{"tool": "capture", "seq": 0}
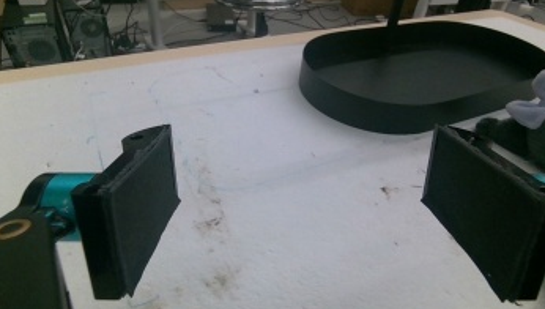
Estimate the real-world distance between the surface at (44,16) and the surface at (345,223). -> Straight-line distance, the surface at (44,16) to the surface at (345,223): 137.1 centimeters.
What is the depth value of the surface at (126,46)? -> The distance between the lens and the surface at (126,46) is 176.2 centimeters.
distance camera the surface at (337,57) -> Along the camera's viewing axis, the surface at (337,57) is 38.8 centimeters out.
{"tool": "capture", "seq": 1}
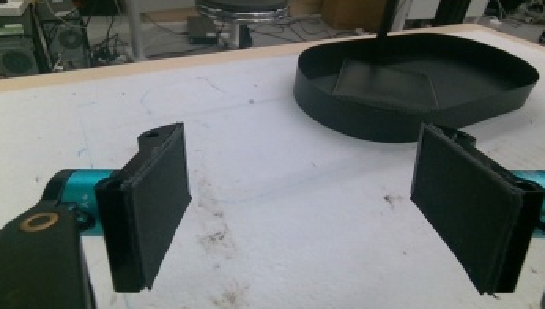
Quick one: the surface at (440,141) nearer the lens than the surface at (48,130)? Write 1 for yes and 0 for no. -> 1
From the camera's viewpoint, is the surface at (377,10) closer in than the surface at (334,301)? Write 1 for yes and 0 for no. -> 0
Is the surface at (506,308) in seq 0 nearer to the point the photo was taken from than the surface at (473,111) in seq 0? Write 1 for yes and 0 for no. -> 1
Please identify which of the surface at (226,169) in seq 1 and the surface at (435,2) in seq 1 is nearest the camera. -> Depth-wise, of the surface at (226,169) in seq 1 and the surface at (435,2) in seq 1, the nearer is the surface at (226,169) in seq 1.
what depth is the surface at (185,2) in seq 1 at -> Along the camera's viewing axis, the surface at (185,2) in seq 1 is 166.3 centimeters out.
